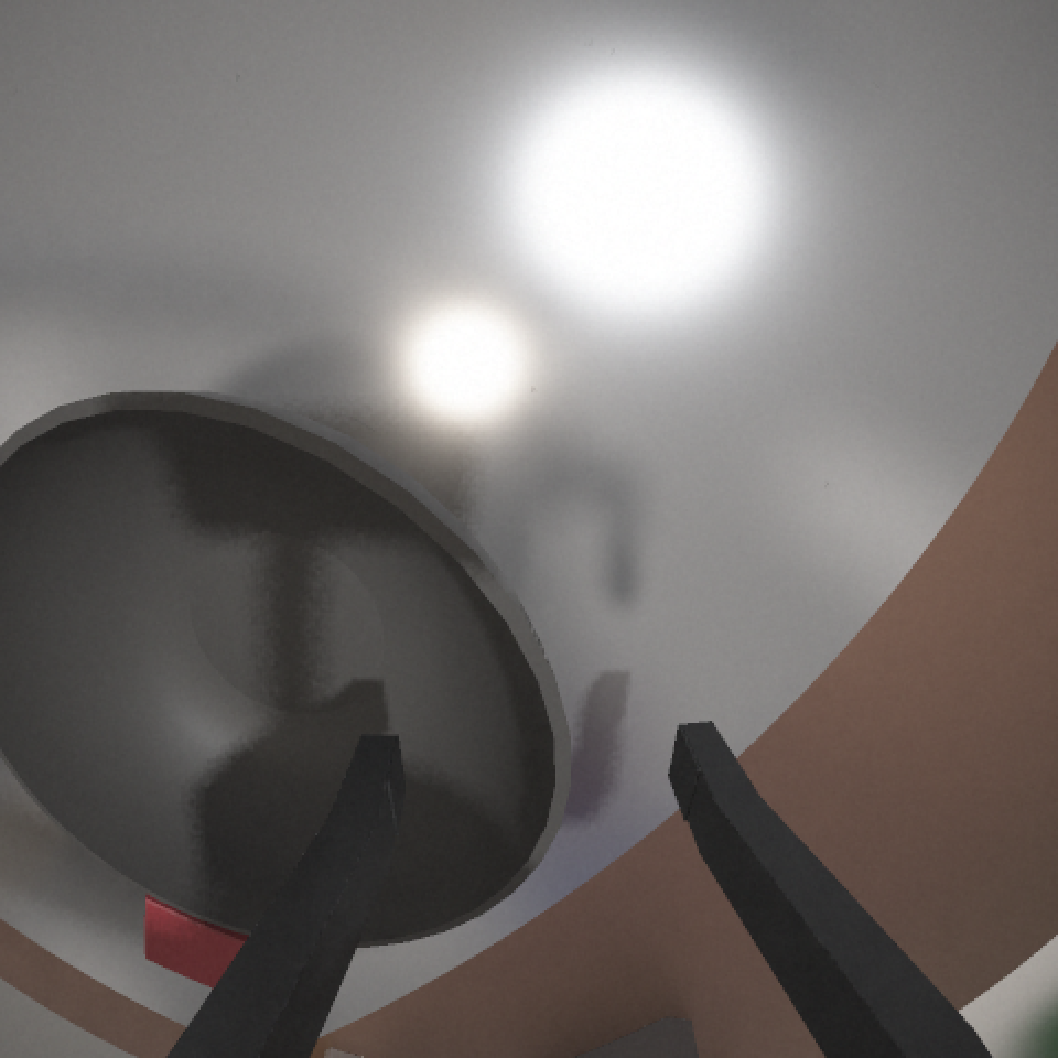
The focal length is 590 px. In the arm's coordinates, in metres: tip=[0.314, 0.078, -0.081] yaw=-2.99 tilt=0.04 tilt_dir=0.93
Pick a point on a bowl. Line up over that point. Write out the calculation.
Bowl: at (250, 657)
Where the gripper would land: (539, 753)
Error right in the image ≈ -0.084 m
Error up in the image ≈ 0.001 m
Image right, in the arm's axes = (cos(yaw), sin(yaw)) = (cos(-2.99), sin(-2.99)) = (-0.989, -0.151)
Image up, in the arm's axes = (-sin(yaw), cos(yaw)) = (0.151, -0.989)
Move = error right × image right + error up × image up = -0.084 × (-0.989, -0.151) + 0.001 × (0.151, -0.989) = (0.083, 0.012) m
Goal = tip + move = (0.314, 0.078) + (0.083, 0.012) = (0.397, 0.090) m
Distance to move = √(0.083² + 0.012²) = 0.084 m
Lined up before the move (within 0.02 m)? 0.084 ≥ 0.02, so no
